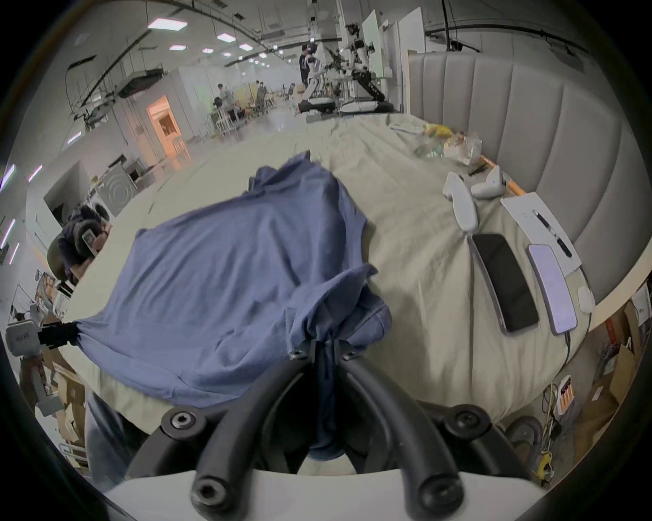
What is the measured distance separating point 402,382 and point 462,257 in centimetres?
19.1

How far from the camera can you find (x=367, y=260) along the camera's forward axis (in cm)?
26.1

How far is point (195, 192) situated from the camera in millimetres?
520

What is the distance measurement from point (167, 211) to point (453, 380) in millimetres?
796

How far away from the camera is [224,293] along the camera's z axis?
0.262 m

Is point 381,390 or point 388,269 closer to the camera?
point 381,390

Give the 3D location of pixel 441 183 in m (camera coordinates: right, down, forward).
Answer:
(0.250, -0.168, 0.348)

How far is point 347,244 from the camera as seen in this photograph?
0.279 metres

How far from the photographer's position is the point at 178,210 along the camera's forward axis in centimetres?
47.0

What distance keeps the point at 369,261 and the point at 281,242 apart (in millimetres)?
145

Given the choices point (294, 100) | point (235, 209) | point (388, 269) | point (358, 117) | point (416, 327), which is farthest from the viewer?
point (294, 100)

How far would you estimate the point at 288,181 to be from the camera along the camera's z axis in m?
0.393

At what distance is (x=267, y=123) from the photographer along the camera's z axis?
3.608m

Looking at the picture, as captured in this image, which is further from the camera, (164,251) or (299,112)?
(299,112)

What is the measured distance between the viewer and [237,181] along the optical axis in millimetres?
491

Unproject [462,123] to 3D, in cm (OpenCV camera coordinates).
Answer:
(46.9, -47.6, 44.1)

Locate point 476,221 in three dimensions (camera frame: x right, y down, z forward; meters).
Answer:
(0.248, -0.065, 0.251)

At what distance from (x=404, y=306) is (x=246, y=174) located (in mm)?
545

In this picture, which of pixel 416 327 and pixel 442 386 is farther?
pixel 416 327

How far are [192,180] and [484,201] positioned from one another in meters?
0.953

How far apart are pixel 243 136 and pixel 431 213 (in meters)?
4.332

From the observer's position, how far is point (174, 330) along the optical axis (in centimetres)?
23.1

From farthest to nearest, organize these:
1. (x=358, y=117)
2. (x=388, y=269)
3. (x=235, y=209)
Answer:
(x=358, y=117), (x=235, y=209), (x=388, y=269)
